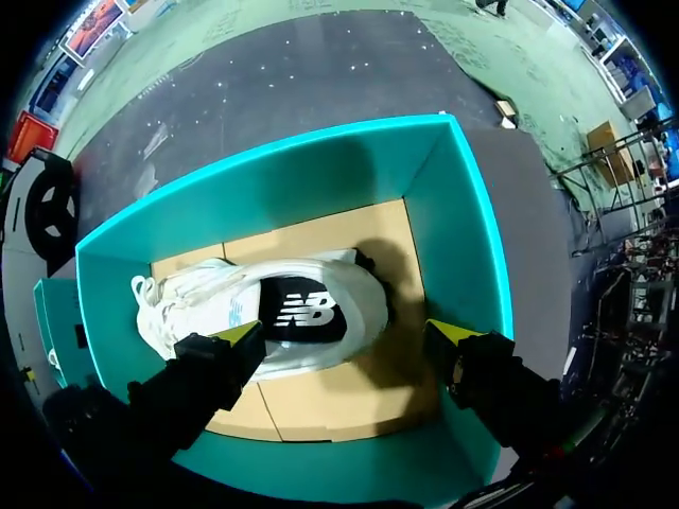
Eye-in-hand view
How much more depth does pixel 393,76 have than pixel 160,270? [centimetres]

Roughly 84.7 cm farther from the camera.

How much more depth does pixel 286,378 have than pixel 423,210? [centimetres]

Roughly 3.7 cm farther from the camera.

How much more depth does pixel 170,161 have than pixel 527,252? [centimetres]

Roughly 87.8 cm farther from the camera.

How much more depth does pixel 191,163 have than the brown cardboard floor near 350,404? [centimetres]

Roughly 88.1 cm farther from the camera.

Say how far the brown cardboard floor near 350,404 is from pixel 191,163. [centimetres]

It comes to 145.5 cm.

